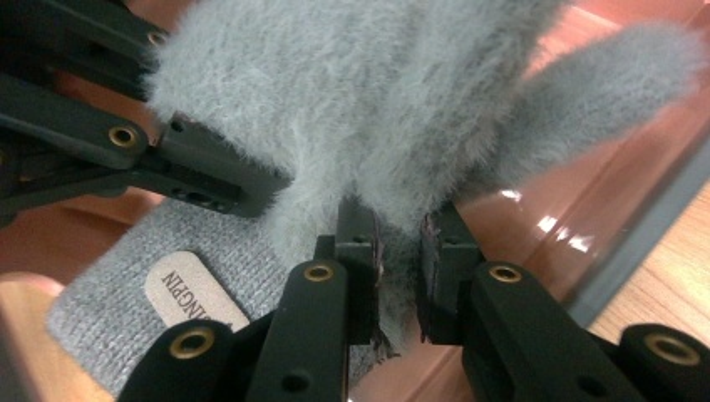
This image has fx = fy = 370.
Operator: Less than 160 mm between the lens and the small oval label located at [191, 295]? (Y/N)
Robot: Y
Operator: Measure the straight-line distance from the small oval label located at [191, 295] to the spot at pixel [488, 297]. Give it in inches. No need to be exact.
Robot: Going straight from the small oval label located at [191, 295] to the spot at pixel [488, 297] covers 3 in.
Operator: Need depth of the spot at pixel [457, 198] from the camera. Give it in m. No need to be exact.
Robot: Looking through the camera, the spot at pixel [457, 198] is about 0.09 m away.
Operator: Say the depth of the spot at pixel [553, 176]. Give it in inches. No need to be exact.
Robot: The camera sees the spot at pixel [553, 176] at a depth of 6 in.
